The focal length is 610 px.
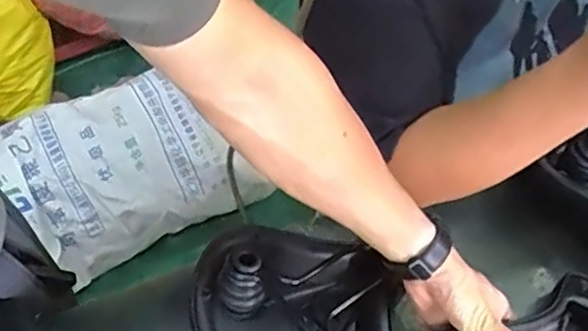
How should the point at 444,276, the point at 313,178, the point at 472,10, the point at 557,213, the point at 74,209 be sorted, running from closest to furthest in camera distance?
the point at 313,178 < the point at 444,276 < the point at 472,10 < the point at 557,213 < the point at 74,209

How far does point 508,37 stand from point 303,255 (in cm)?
35.3

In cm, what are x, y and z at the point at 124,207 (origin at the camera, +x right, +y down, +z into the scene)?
(-39.4, 9.8, 141.0)

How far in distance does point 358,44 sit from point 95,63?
1.304m

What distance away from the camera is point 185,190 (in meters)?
1.458

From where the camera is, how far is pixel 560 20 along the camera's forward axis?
2.397 feet

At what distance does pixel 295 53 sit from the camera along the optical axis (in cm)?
41.8

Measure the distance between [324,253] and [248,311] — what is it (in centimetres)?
9.7

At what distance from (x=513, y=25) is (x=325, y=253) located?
0.349 metres

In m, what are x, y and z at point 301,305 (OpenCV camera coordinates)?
(0.007, 0.142, 0.621)

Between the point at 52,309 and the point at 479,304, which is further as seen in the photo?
the point at 52,309

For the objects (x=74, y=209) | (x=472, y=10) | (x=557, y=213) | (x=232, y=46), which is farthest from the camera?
(x=74, y=209)

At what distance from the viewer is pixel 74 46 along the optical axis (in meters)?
1.840

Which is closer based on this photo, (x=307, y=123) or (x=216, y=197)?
(x=307, y=123)

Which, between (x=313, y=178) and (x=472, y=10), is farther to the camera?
(x=472, y=10)

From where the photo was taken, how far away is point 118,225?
140.3 centimetres

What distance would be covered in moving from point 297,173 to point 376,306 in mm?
211

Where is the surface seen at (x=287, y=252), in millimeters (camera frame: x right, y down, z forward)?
(-7, 89, 626)

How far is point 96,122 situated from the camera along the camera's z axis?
1420 millimetres

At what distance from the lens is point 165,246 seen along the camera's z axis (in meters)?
1.476

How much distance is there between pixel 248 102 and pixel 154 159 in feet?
3.465

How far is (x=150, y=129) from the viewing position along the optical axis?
143.8cm

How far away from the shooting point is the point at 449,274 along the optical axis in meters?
0.534
